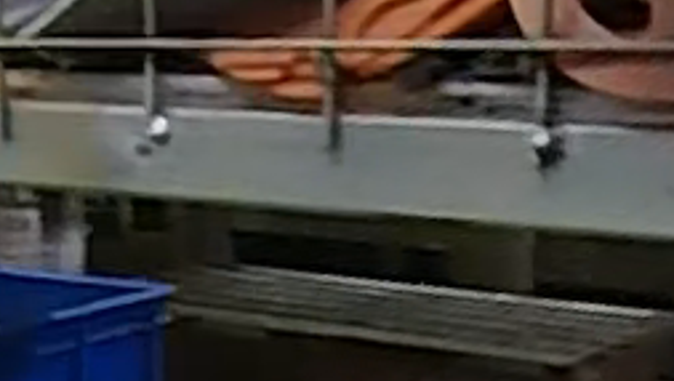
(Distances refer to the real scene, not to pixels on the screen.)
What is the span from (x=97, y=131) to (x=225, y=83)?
2.09 inches

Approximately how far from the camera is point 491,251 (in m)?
2.354

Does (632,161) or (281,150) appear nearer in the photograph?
(632,161)

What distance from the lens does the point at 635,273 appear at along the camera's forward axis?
7.505ft

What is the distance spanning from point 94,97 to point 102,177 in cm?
2.7

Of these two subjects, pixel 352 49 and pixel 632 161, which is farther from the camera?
pixel 352 49

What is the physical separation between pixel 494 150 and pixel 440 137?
0.018 meters

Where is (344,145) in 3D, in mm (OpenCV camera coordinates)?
(2, -13, 449)

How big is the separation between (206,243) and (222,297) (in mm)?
501

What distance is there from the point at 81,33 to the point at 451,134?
138 mm

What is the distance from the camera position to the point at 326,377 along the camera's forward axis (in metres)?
2.077

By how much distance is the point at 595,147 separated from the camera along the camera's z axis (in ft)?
1.345

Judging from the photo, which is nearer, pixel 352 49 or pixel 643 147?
pixel 643 147

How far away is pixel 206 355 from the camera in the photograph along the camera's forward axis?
2.129 metres

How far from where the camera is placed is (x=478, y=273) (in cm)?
240.0

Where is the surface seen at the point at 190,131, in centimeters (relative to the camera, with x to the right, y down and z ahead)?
(-4.6, -1.8, 48.0)

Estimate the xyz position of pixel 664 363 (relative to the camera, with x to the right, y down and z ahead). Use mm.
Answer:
(469, 249, 2225)

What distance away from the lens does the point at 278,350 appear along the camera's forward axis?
6.899 feet

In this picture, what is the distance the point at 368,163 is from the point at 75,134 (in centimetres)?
11.5

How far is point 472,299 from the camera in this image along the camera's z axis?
7.920ft

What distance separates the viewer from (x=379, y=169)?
44.2 centimetres
